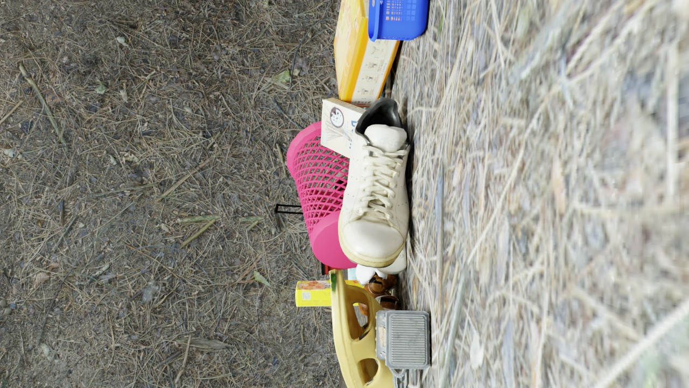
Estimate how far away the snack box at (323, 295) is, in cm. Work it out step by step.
Opposite edges: (296, 287), (363, 287)
Actual size across the view ≈ 10.7 cm
Size in the image = 363 − 296 = 67 px
Focal length ≈ 490 px
Depth = focal length × actual size ÷ size in the image = 490 × 10.7 ÷ 67 = 78.3 cm
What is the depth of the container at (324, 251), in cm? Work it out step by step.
Opposite edges: (276, 204), (353, 267)
Actual size across the view ≈ 20.5 cm
Size in the image = √((353 − 276)² + (267 − 204)²) = 99 px
Depth = focal length × actual size ÷ size in the image = 490 × 20.5 ÷ 99 = 101.5 cm
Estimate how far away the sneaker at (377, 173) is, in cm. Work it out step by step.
Opposite edges: (393, 100), (364, 266)
Actual size across the view ≈ 21.0 cm
Size in the image = √((393 − 364)² + (266 − 100)²) = 169 px
Depth = focal length × actual size ÷ size in the image = 490 × 21.0 ÷ 169 = 60.9 cm
